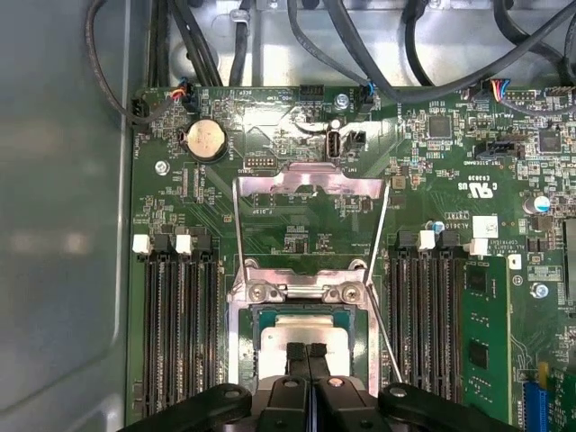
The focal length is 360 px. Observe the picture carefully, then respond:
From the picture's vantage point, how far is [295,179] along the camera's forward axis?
0.589 feet

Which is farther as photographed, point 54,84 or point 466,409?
point 54,84

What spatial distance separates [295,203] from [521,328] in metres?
0.13

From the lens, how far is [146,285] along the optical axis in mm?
180

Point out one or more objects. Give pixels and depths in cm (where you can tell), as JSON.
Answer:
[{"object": "green card", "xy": [486, 342], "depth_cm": 15.8}, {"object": "thin wire locking lever", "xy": [387, 346]}, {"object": "cpu cover", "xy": [308, 183], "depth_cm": 17.7}]

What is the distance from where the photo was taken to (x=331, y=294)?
0.18 meters

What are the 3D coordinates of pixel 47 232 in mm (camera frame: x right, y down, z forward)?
(-85, 5, 126)

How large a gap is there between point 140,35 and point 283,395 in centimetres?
19.9

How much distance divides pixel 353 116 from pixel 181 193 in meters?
0.10

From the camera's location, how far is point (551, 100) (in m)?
0.19

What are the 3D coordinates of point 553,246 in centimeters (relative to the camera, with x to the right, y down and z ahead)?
(13.8, 1.3, 18.2)

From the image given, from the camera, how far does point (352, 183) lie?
0.591 feet

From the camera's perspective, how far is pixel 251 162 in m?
0.19

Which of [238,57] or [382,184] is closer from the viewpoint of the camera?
[382,184]

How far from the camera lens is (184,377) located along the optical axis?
0.18 meters

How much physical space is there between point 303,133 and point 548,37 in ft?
0.46

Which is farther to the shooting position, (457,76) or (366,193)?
(457,76)

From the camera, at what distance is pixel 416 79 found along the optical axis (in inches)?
7.94
